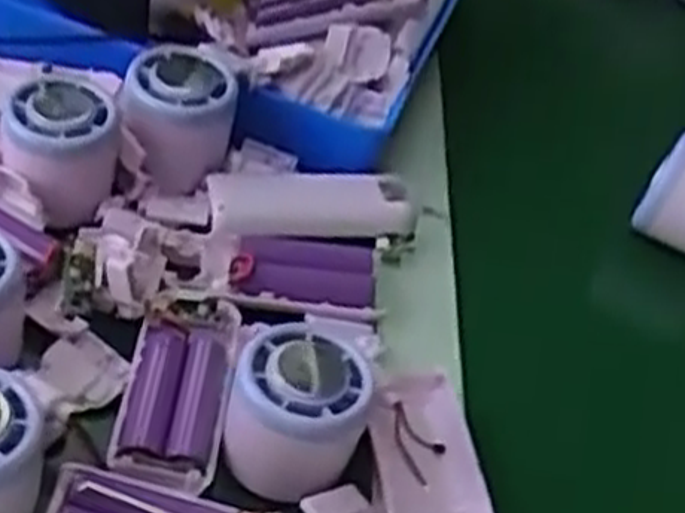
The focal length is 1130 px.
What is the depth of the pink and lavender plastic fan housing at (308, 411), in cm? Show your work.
Edge pixels: (296, 323), (296, 502)
Actual size ≈ 7.4 cm
Size in the image = 502 - 323 = 179 px
Depth = focal length × actual size / size in the image = 1130 × 7.4 / 179 = 46.7 cm
